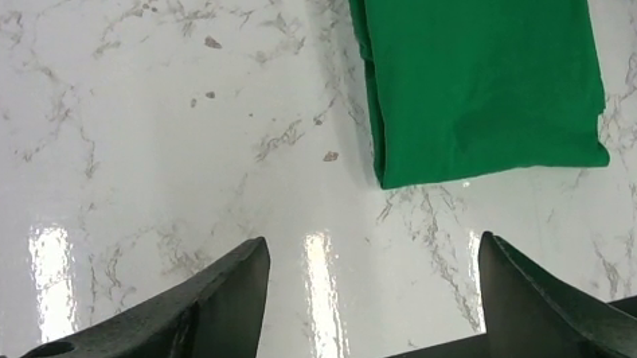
Relative to the gripper, is the green cloth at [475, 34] on the left? Return a boolean. -> False
After going 20 cm forward, am I still short of the green cloth? Return a boolean. -> True
